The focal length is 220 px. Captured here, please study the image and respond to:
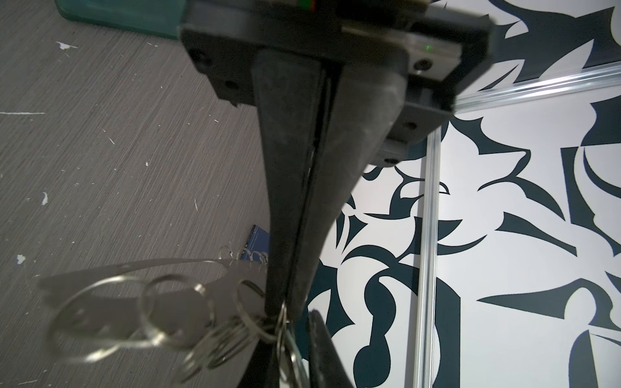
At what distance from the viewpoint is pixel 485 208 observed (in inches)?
19.63

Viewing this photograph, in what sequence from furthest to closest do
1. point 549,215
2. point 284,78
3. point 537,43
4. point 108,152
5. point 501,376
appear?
point 537,43
point 549,215
point 501,376
point 108,152
point 284,78

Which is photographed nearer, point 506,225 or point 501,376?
point 501,376

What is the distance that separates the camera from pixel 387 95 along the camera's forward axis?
62 mm

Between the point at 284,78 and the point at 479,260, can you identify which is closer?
the point at 284,78

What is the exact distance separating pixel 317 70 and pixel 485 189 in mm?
631

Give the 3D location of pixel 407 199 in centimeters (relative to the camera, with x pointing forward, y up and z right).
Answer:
(60.7, -0.8, 31.0)

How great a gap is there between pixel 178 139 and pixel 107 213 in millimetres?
174

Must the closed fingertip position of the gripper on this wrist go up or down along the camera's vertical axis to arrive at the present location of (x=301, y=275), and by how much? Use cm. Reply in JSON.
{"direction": "up", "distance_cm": 2.5}

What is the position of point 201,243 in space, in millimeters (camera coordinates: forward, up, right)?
(479, -97, -210)

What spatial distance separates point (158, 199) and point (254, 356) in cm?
42.4

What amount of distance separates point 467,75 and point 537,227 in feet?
1.861

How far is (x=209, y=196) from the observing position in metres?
0.494

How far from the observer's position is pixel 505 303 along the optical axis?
416 millimetres

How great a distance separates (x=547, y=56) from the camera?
1.599 ft

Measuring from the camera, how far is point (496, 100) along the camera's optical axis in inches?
22.60

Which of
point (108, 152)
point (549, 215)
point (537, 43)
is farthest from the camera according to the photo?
point (537, 43)

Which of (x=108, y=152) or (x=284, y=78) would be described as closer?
(x=284, y=78)

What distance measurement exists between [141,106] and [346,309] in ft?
2.031

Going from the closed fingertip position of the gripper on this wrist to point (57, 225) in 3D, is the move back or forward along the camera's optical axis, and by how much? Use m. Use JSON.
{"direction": "forward", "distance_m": 0.214}

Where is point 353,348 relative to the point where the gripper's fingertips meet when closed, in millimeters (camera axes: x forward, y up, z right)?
(430, -292, 137)

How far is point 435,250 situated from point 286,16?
0.568 m

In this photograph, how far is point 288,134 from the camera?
6.5cm

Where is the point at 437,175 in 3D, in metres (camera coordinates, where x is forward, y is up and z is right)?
(0.565, 0.052, 0.367)

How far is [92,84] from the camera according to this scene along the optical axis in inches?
13.26

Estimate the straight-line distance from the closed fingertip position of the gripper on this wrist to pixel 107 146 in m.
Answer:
0.418

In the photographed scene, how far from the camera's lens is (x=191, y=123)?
462mm
